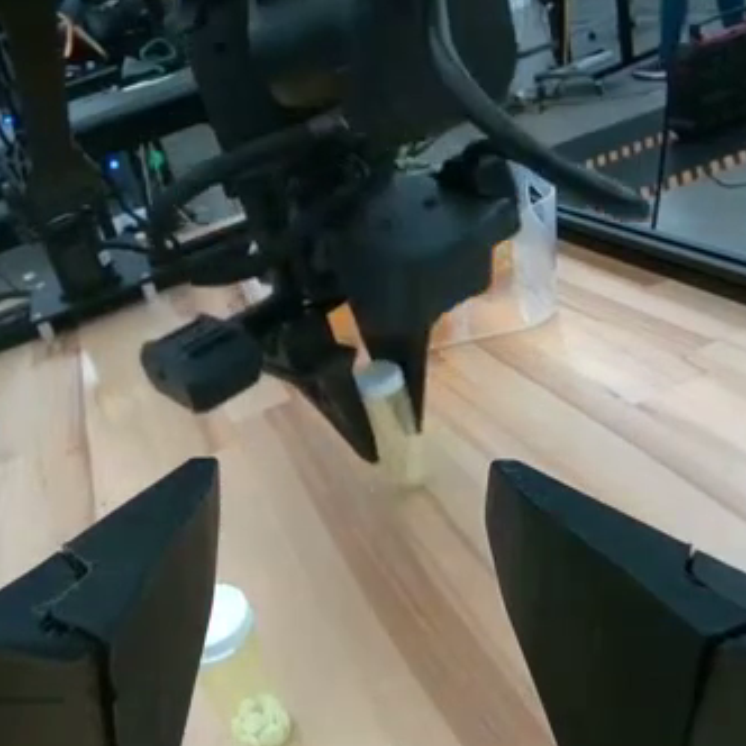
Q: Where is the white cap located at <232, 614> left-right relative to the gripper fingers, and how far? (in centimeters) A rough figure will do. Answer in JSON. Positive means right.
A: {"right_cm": -3}
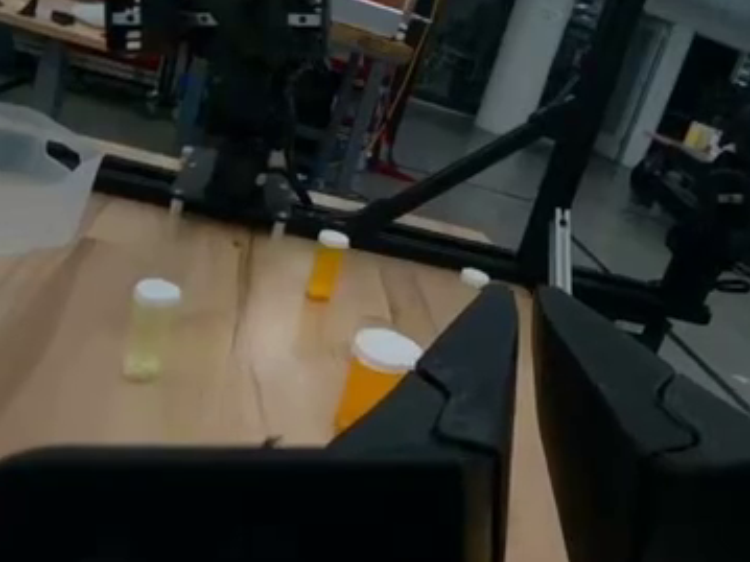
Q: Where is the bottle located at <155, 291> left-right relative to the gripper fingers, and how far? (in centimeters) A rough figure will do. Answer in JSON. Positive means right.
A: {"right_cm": -20}
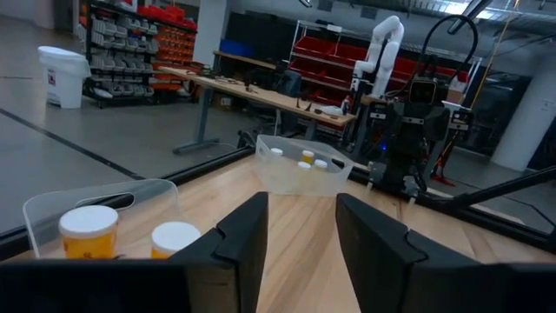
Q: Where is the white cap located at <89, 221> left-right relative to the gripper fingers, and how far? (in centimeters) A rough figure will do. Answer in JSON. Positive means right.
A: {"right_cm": -18}
